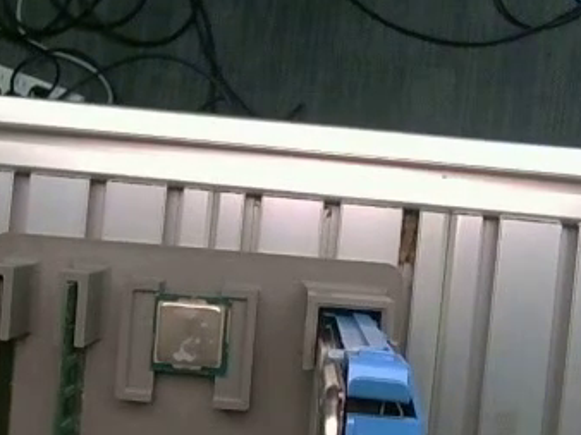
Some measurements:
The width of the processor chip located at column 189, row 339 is 0.03 m.
